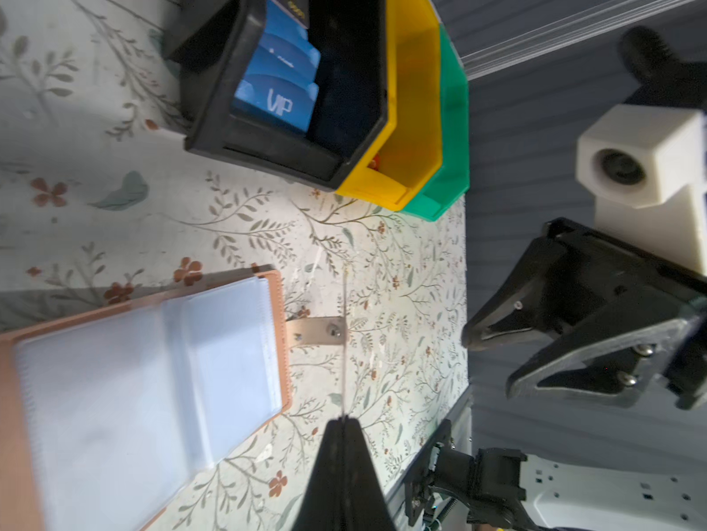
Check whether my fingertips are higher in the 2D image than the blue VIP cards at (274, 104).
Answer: no
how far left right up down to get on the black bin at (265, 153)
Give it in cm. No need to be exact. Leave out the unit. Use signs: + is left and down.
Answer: +4, -6
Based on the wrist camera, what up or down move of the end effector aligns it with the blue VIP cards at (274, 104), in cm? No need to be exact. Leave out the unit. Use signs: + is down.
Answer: -9
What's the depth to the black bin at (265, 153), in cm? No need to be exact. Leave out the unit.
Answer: 18
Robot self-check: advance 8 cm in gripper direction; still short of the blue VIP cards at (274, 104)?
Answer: yes
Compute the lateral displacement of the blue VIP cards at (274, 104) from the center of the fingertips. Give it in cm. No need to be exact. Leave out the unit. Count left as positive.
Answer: +5
